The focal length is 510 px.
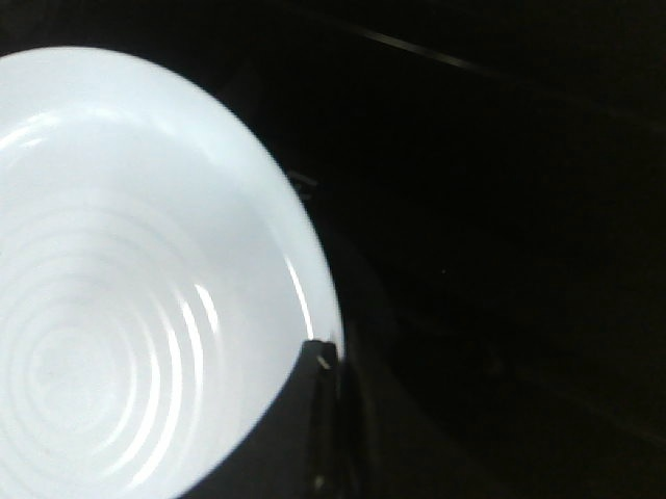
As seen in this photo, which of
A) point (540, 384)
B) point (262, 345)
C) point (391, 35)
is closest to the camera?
point (262, 345)

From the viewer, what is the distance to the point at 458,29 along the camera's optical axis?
197 mm

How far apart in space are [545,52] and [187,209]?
0.139 m

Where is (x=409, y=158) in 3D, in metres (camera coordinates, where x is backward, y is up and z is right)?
(-0.190, 0.029, 0.030)

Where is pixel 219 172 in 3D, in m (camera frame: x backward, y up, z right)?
(-0.148, 0.019, -0.032)

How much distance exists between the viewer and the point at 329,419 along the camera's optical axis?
3.26 inches

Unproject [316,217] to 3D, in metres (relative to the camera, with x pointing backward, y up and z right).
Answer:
(-0.194, 0.007, -0.005)

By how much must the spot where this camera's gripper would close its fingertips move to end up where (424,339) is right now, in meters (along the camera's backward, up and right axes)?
(-0.060, -0.003, 0.030)

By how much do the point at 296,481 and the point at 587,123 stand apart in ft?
0.544

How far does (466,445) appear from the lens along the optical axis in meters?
0.167

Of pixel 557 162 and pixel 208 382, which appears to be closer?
pixel 208 382

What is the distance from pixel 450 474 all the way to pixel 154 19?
230 millimetres

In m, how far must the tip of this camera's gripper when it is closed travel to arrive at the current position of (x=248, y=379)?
0.039

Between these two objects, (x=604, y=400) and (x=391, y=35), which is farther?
(x=391, y=35)

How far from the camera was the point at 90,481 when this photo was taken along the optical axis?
146 mm

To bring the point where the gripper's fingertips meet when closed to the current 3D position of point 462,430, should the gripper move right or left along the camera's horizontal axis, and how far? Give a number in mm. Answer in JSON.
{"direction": "right", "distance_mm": 40}

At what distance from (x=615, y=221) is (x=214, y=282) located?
13.2cm

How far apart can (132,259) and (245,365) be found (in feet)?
0.158

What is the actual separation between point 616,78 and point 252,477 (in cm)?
18.2

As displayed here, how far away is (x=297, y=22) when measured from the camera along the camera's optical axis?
21.3cm

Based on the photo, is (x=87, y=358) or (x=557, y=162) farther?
(x=557, y=162)

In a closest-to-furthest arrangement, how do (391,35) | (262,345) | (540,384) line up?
(262,345) < (540,384) < (391,35)

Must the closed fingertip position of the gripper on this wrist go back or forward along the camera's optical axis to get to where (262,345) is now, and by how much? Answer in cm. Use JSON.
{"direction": "forward", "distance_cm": 2.5}

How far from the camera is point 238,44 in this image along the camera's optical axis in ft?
0.712

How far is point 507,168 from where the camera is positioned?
18.3 centimetres

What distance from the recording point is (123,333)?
0.155 m

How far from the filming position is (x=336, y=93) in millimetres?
202
